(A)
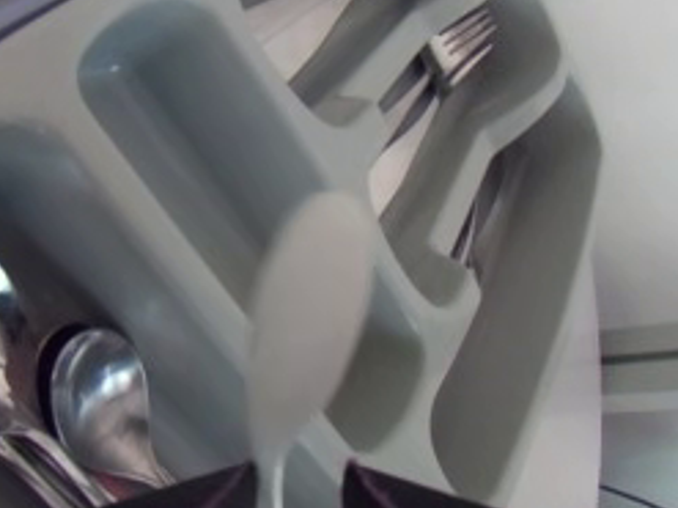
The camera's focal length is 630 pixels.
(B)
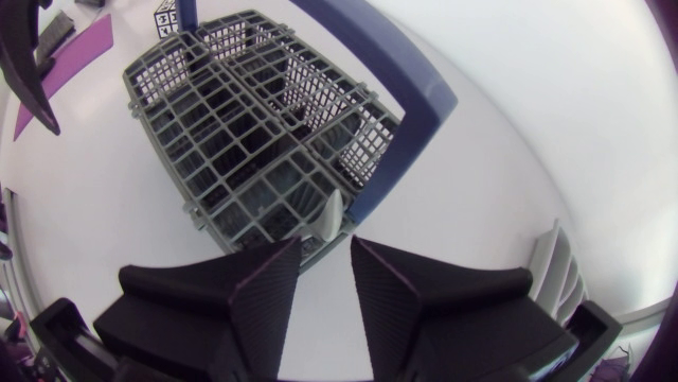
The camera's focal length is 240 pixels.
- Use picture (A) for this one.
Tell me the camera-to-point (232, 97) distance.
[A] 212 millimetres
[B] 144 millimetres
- B
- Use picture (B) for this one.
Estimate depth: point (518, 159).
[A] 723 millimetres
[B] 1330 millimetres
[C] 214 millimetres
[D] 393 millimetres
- D
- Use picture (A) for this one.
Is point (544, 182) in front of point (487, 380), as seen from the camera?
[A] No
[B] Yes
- A
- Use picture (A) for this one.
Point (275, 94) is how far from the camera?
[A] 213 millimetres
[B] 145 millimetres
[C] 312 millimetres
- B
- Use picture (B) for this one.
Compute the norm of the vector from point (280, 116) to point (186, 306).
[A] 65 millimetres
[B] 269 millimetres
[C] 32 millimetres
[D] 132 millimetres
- D
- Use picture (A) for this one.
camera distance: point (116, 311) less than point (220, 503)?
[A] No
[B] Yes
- A
